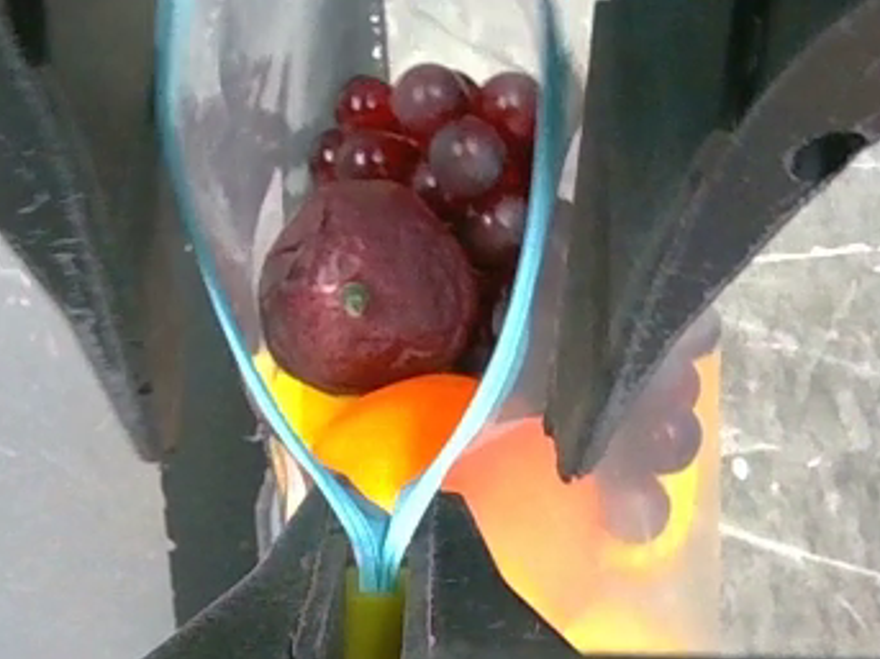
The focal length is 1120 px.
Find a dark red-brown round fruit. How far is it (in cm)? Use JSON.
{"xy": [370, 293], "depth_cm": 26.4}
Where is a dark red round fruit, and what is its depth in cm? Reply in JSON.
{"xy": [432, 96], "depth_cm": 29.1}
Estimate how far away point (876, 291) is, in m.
0.44
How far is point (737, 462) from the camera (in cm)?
45.6
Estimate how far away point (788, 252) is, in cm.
44.8
